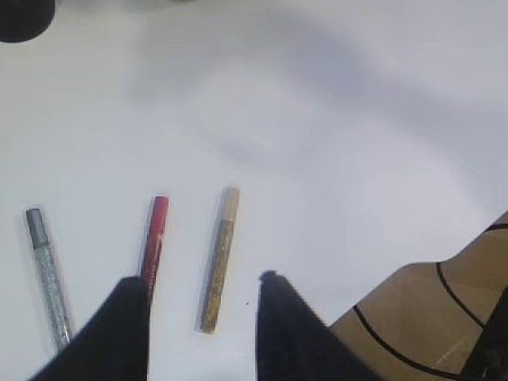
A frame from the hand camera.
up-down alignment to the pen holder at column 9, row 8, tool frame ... Up by 2.8 cm.
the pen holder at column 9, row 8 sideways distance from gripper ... Left by 15.8 cm.
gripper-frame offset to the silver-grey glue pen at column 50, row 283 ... Left by 12.2 cm, down by 18.1 cm, forward by 29.3 cm.
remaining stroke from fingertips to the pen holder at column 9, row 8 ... 38.1 cm.
